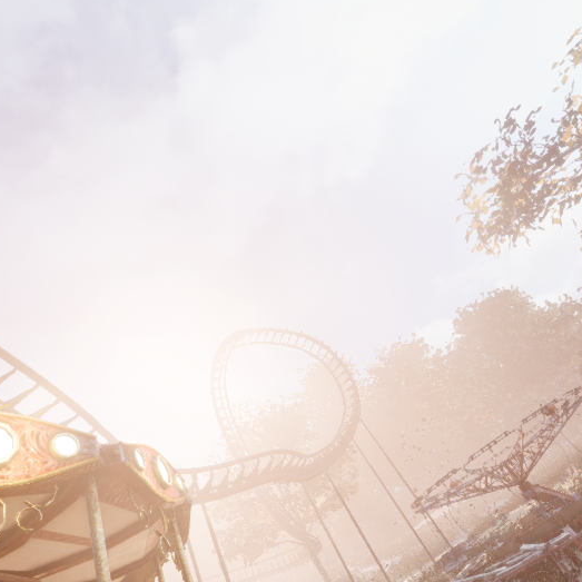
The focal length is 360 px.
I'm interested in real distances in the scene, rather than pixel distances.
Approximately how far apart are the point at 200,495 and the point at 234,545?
69.9 feet

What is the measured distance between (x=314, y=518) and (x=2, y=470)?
43.5 m

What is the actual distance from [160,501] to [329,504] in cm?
3756

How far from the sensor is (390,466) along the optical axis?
71004mm

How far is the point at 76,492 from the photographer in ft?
10.6

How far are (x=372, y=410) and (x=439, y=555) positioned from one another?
42211 mm

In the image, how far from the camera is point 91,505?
302 centimetres

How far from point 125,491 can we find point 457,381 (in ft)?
284

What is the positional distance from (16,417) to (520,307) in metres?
79.6

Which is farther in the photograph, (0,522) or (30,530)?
(0,522)

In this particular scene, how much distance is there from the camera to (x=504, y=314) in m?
68.9

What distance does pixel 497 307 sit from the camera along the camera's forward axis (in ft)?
230

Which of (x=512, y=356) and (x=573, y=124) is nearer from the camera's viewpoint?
(x=573, y=124)

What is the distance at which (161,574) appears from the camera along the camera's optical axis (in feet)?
18.1

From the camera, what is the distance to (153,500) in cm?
374

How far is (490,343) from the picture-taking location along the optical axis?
69957mm

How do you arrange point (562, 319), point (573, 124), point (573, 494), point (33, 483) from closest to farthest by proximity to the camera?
point (33, 483), point (573, 494), point (573, 124), point (562, 319)

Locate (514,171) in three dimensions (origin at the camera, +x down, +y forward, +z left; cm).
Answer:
(-1009, 3241, -1913)

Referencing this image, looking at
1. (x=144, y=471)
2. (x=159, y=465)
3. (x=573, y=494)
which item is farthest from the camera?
(x=573, y=494)

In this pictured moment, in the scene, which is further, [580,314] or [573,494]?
[580,314]

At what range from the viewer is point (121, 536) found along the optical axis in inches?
169

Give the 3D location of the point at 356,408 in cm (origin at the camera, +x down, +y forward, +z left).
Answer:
(1074, 3195, -580)

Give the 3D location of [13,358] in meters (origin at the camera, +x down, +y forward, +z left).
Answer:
(2.33, 11.41, 9.40)
